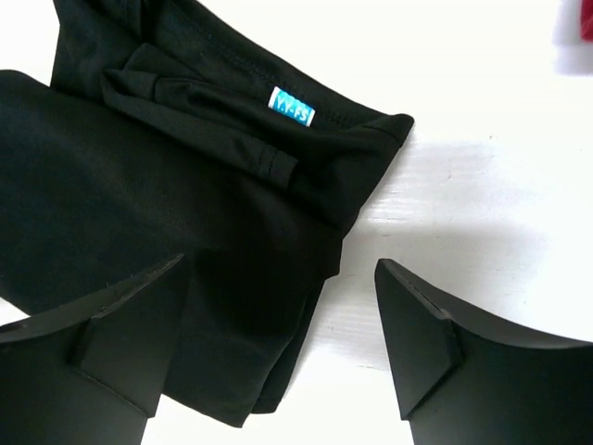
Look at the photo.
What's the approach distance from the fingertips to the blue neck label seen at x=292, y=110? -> 8.6 cm
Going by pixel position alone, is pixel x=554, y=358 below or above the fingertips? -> Below
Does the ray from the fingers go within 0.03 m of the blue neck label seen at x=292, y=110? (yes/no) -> Yes
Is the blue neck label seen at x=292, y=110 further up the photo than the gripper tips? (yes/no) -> Yes
